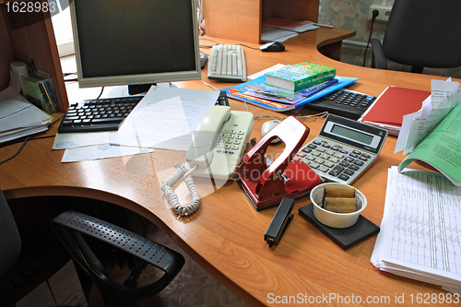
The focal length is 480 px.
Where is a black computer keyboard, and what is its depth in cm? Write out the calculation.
Location: (104, 113)
Edge pixels: (62, 121), (226, 95)
Size in pixels = √((226 - 62)² + (121 - 95)²) = 166 px
Actual size ≈ 39.0 cm
Depth = focal length · actual size / size in pixels = 480 · 39.0 / 166 = 112.8 cm
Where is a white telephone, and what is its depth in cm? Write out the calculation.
Location: (211, 152)
Edge pixels: (173, 208), (242, 111)
Size in pixels = √((242 - 173)² + (208 - 111)²) = 119 px
Actual size ≈ 23.5 cm
Depth = focal length · actual size / size in pixels = 480 · 23.5 / 119 = 94.8 cm
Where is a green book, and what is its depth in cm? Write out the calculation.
Location: (300, 76)
Edge pixels: (265, 80), (336, 71)
Size in pixels = √((336 - 265)² + (80 - 71)²) = 72 px
Actual size ≈ 18.3 cm
Depth = focal length · actual size / size in pixels = 480 · 18.3 / 72 = 122.0 cm
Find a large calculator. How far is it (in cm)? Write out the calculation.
Location: (343, 149)
Edge pixels: (294, 159), (386, 135)
Size in pixels = √((386 - 294)² + (159 - 135)²) = 95 px
Actual size ≈ 19.0 cm
Depth = focal length · actual size / size in pixels = 480 · 19.0 / 95 = 96.0 cm
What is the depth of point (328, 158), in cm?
95.1
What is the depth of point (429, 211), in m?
0.834
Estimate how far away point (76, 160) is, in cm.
100.6
